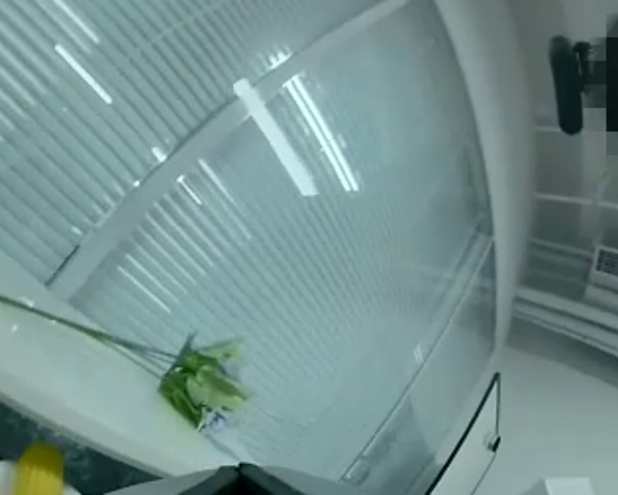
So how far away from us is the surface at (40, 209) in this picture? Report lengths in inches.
11.6 inches
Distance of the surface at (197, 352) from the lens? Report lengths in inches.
12.5 inches
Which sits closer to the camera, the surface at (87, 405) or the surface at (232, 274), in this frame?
the surface at (87, 405)
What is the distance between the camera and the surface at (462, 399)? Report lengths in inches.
67.9 inches
